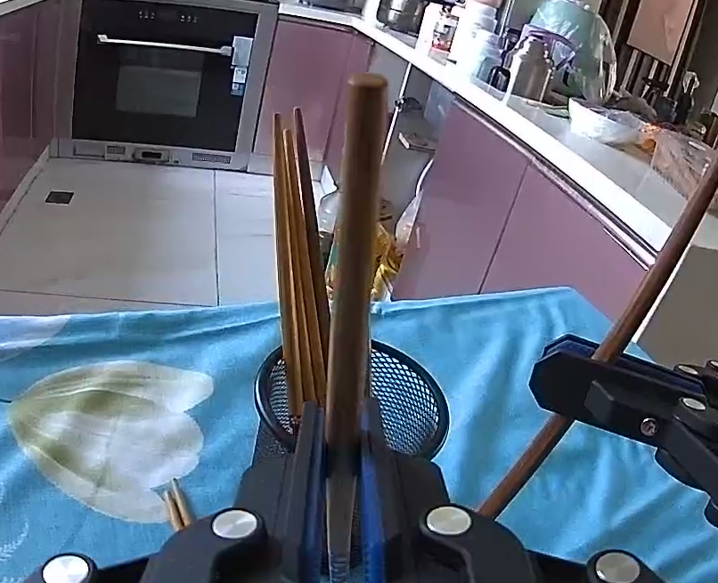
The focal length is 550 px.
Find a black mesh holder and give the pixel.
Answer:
(401,392)

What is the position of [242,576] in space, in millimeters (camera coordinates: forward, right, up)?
(72, -17, -43)

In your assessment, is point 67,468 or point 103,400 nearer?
point 67,468

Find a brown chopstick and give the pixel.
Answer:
(356, 237)

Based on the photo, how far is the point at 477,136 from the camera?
1219 millimetres

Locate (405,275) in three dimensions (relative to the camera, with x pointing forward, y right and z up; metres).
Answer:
(1.614, 0.138, 0.047)

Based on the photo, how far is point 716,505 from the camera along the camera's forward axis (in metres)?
0.103

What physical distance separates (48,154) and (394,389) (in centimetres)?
239.4

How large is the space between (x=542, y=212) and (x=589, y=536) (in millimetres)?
754

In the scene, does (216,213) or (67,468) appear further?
(216,213)

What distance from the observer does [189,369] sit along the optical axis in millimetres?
362

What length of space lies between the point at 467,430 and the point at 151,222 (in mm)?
1785

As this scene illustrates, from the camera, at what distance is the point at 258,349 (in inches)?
15.41

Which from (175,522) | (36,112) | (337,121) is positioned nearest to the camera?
(175,522)

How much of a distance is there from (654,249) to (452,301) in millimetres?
384

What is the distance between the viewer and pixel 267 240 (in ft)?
6.621

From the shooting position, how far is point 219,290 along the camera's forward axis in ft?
5.541

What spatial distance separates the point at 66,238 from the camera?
1.690 m

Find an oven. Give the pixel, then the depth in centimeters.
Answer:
(162, 76), 211.3 centimeters

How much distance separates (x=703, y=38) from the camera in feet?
11.167
